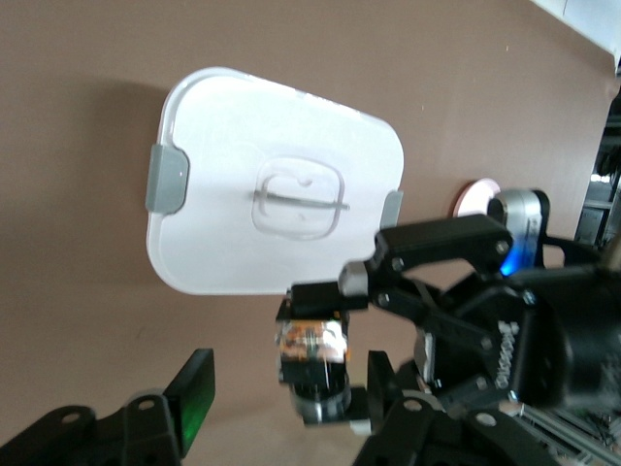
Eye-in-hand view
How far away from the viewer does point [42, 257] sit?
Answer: about 45 cm
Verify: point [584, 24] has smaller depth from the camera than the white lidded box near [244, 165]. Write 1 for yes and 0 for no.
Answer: 0
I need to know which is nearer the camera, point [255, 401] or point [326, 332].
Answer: point [326, 332]
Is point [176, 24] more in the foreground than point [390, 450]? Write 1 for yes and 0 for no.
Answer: 0
